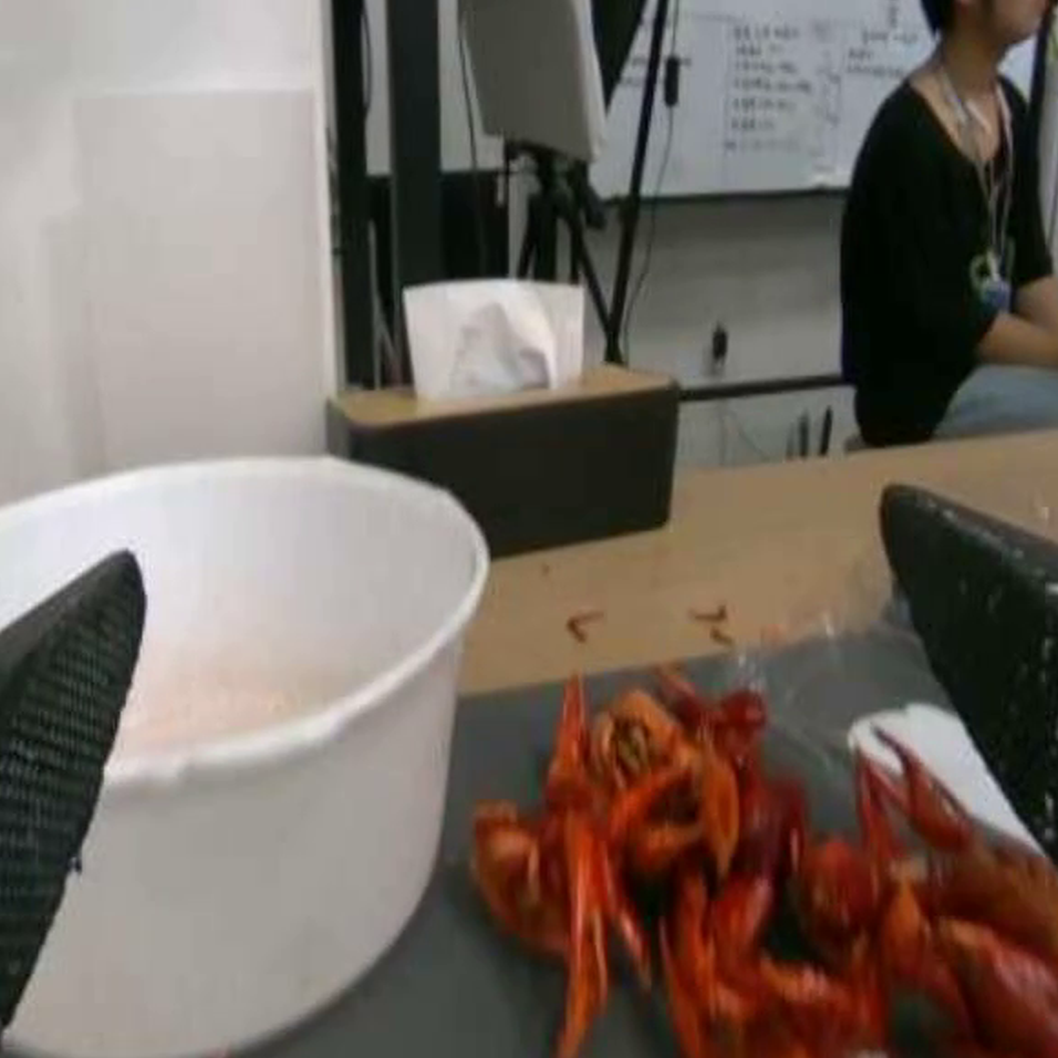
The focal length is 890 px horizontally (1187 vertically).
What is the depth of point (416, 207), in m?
0.781
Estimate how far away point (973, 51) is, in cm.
166.3
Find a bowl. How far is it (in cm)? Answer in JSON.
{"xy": [285, 683], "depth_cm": 40.2}
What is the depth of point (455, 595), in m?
0.339
